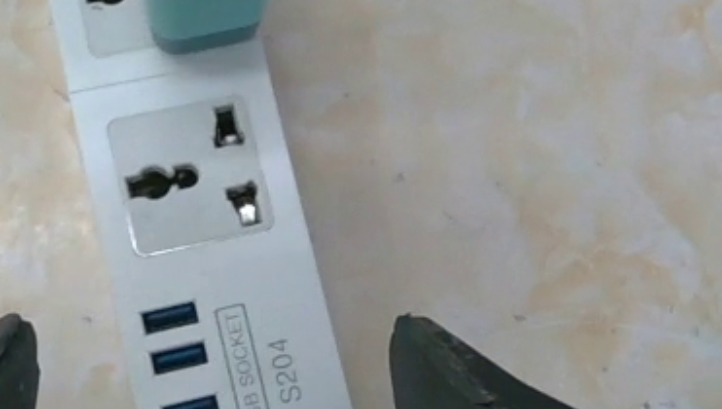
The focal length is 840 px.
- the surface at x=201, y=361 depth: 18.9 cm
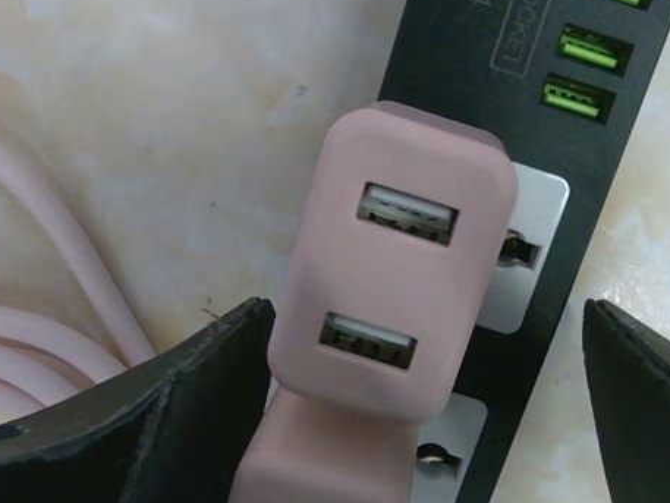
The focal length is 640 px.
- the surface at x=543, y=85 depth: 11.4 cm
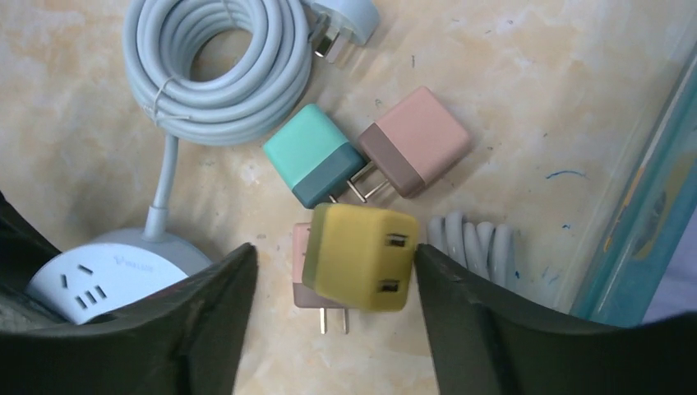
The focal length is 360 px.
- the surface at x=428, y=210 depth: 20.0 cm
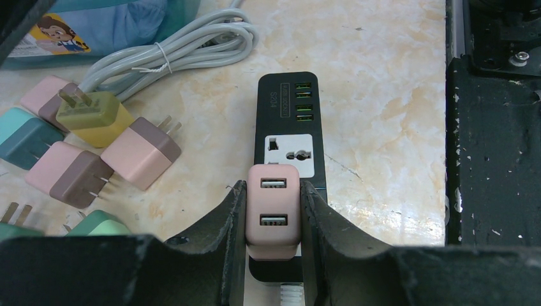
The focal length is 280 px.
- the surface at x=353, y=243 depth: 7.2 cm
